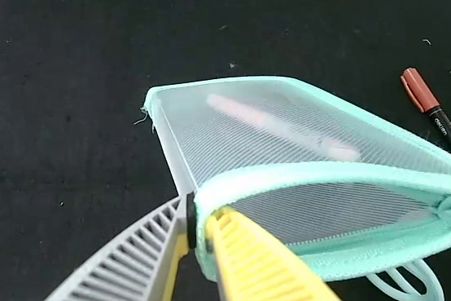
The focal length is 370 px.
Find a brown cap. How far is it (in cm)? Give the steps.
Position in the image: (416, 88)
Endpoints: (404, 71), (430, 109)
Span in pixels = sqrt((430 - 404)^2 + (109 - 71)^2) = 46 px
Physical span ≈ 3.7 cm
Distance from the camera = focal length * physical span / span in pixels = 370 * 3.7 / 46 = 29.8 cm
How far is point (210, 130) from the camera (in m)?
0.206
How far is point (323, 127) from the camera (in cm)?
20.0
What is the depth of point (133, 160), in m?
0.283
